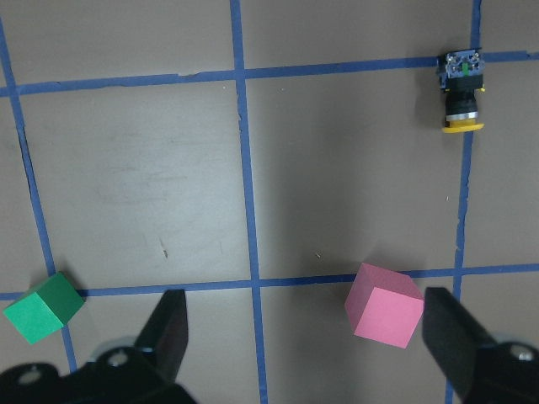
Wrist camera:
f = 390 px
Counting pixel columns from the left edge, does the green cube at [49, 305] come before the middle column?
yes
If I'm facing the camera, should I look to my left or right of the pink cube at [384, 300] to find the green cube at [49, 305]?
right
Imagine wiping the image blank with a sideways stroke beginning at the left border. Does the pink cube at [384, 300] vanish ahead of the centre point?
no
